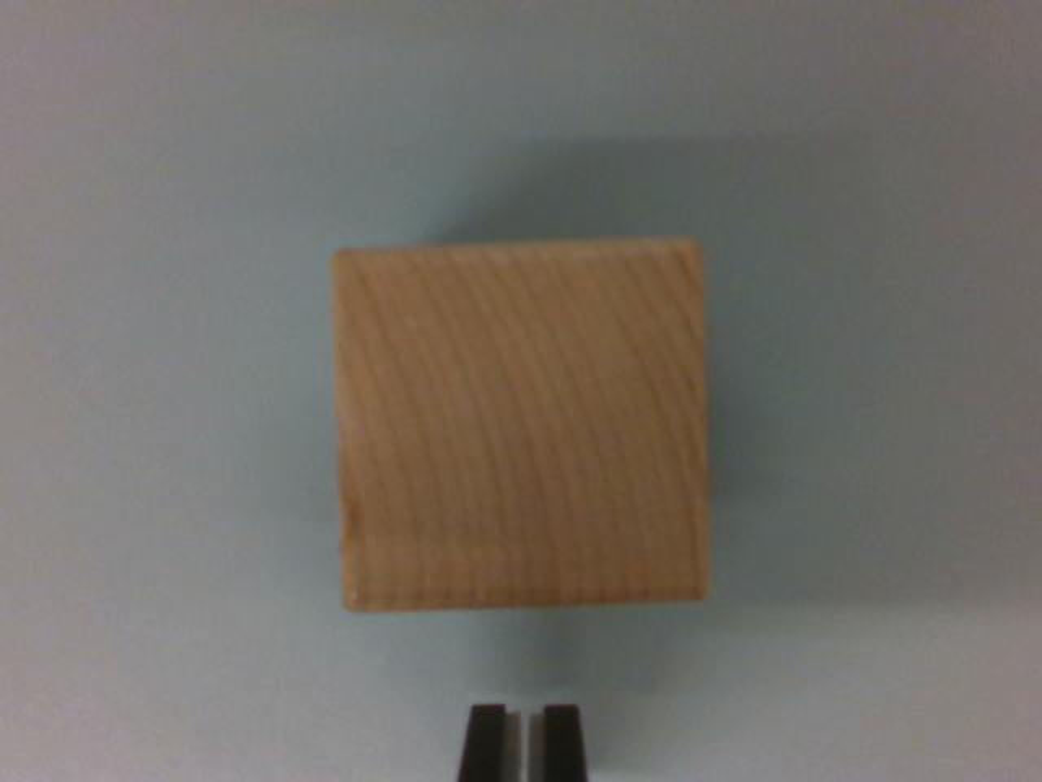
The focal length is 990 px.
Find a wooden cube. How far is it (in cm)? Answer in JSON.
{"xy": [523, 452], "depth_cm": 11.6}
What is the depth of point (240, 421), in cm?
15.9
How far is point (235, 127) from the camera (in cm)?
15.7
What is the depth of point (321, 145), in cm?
15.7
